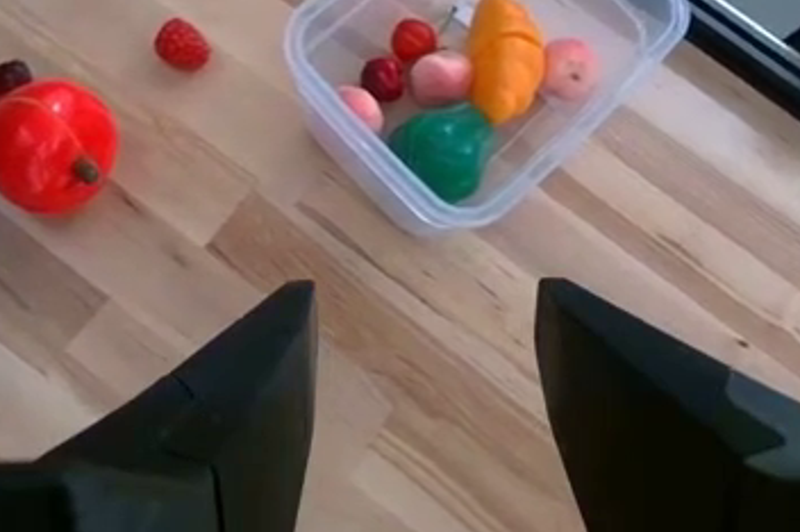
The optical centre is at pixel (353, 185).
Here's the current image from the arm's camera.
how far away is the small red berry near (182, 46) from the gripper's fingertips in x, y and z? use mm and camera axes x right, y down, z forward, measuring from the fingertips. (-103, -86, 261)
